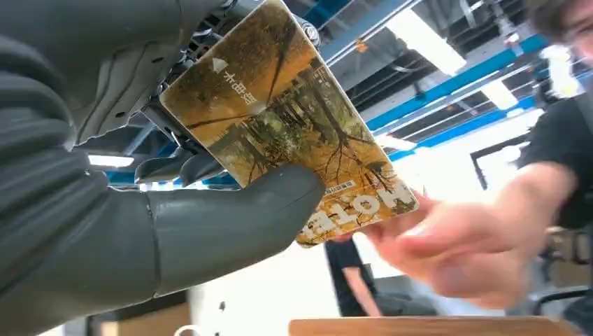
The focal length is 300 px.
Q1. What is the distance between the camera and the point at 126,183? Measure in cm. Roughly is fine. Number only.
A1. 401

